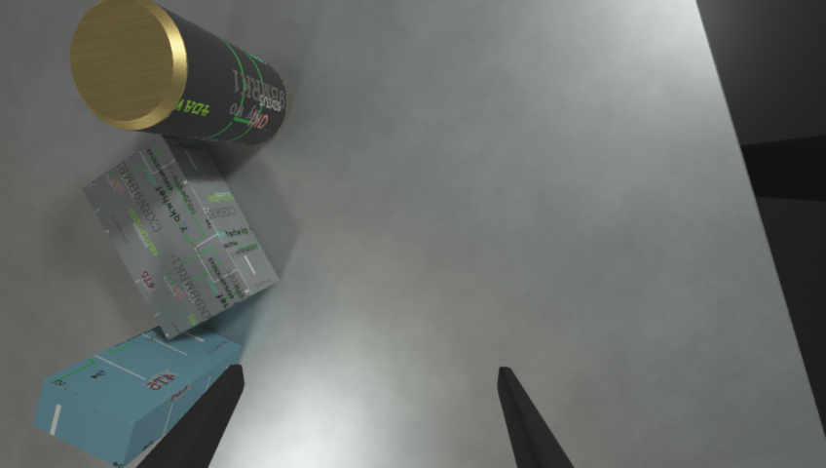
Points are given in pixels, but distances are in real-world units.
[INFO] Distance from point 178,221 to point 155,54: 13.2 centimetres
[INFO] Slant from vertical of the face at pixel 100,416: 90°
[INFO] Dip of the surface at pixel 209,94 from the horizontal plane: 90°
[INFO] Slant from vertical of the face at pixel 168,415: 0°
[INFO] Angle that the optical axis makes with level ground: 78°
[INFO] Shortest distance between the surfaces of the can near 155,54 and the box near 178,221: 1.8 centimetres
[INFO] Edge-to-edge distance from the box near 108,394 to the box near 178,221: 0.6 centimetres
